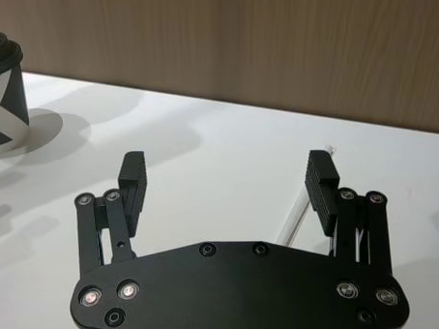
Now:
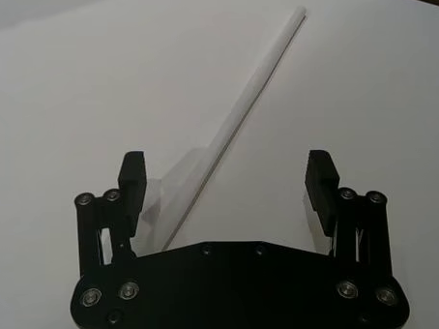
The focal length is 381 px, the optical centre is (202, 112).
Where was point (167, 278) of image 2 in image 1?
on the gripper
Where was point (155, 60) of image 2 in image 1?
[225, 192]
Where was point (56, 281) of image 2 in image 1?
out of view
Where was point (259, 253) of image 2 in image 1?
on the gripper
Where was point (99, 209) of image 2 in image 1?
on the gripper
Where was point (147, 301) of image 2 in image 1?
on the gripper
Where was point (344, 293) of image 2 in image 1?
on the gripper
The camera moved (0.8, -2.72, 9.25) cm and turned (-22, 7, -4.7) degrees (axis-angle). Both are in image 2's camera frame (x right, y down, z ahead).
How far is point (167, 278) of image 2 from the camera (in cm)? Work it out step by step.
In image 1: it moves with the camera, so can't triangulate
Estimated depth ≈ 10.8 cm
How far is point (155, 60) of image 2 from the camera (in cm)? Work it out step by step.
In image 1: (225, 192)
Lens distortion: small
With the camera's turn undone = (225, 192) rotated by (22, -7, 4.7) degrees = (177, 44)
Shift in x = 177 - 155 = 22 px
Pixels from centre = 177 - 202 = -25 px
Depth = (focal length · move right - pixels from centre · move ahead) / shift = (381 · 0.8 - (-25) · 9.25) / 22 = (304.8 - (-231.25)) / 22 = 536.05 / 22 = 24.4 cm
